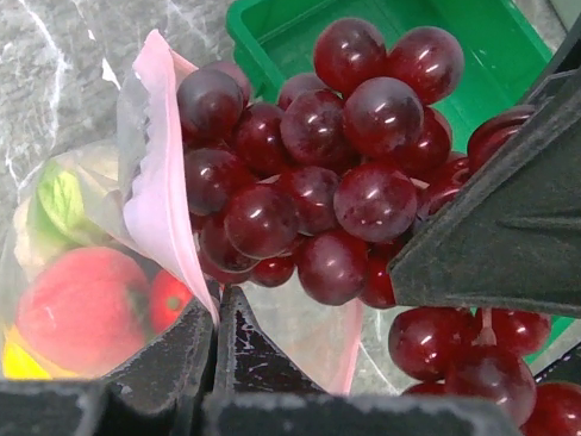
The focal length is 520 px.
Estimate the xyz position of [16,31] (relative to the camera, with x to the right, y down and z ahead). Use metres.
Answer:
(-0.232, -0.158, 0.417)

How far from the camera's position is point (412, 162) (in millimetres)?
139

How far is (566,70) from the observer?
0.13m

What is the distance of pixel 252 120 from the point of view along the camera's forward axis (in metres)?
0.15

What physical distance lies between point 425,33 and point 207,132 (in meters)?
0.07

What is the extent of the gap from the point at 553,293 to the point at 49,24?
0.44 metres

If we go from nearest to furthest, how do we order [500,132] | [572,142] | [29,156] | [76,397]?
[76,397], [572,142], [500,132], [29,156]

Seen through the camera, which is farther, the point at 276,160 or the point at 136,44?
the point at 136,44

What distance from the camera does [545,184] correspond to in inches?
4.73

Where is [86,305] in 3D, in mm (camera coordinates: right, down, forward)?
(-112, 48, 271)

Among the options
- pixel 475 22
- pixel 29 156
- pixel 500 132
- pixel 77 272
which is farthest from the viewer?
pixel 475 22

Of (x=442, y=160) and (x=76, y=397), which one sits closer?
(x=76, y=397)

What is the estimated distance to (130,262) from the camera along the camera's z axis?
10.90 inches

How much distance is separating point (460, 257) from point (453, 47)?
55mm

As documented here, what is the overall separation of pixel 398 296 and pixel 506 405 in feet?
0.12

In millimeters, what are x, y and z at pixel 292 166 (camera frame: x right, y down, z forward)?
(0, -15, 149)

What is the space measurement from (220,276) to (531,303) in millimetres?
82

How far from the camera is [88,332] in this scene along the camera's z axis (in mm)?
270

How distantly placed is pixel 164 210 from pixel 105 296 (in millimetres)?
162

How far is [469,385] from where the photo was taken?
5.12 inches

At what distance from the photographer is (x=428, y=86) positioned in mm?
140

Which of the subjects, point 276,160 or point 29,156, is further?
point 29,156

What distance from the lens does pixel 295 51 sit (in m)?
0.49
